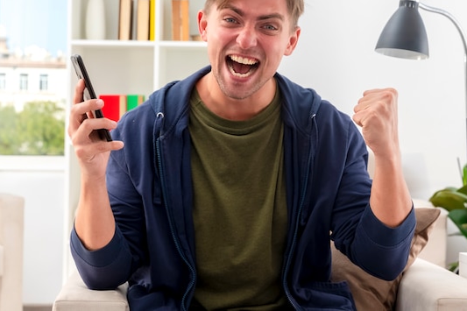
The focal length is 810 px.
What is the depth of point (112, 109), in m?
3.746
